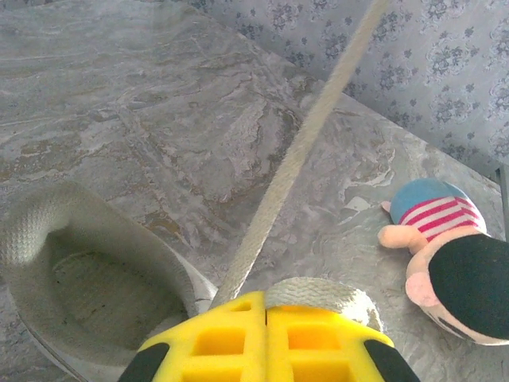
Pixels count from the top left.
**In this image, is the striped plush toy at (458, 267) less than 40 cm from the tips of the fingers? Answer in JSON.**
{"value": true}

